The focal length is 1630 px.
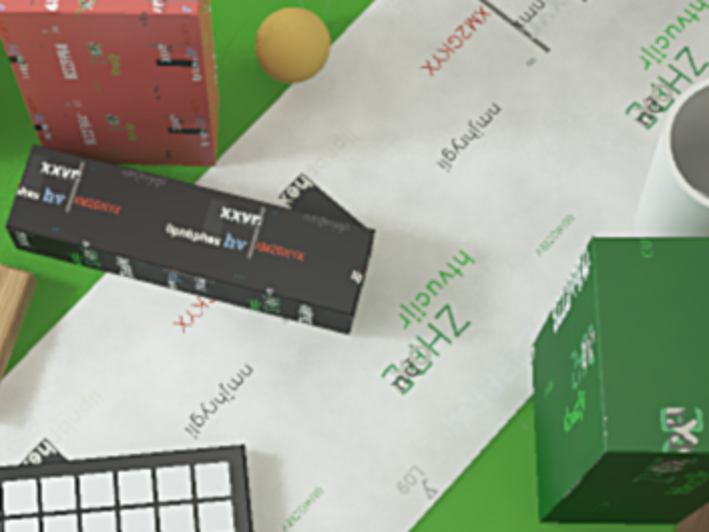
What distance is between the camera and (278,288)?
80.3 centimetres

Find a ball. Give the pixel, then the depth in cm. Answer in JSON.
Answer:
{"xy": [292, 45], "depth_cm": 84.4}

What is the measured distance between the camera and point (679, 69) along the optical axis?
2.918ft

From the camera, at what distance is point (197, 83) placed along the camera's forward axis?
75.9 cm

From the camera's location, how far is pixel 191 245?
80.8 centimetres

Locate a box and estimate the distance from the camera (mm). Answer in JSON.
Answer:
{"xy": [651, 380], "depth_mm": 656}

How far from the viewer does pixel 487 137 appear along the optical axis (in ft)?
2.865

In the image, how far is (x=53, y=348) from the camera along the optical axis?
2.717 feet

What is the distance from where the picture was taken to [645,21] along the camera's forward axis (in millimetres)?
898
